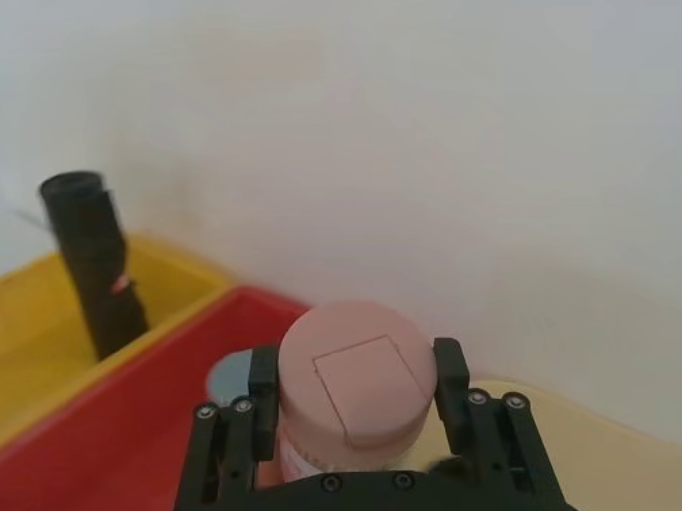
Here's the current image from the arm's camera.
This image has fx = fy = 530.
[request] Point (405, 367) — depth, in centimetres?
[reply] 15.8 centimetres.
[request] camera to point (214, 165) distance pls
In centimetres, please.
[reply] 41.1 centimetres.
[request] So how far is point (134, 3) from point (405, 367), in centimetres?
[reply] 34.4 centimetres.
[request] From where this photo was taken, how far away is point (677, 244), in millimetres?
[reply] 219 millimetres.
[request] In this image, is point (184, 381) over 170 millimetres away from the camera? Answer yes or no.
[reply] Yes.
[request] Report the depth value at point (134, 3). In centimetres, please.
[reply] 37.1 centimetres.
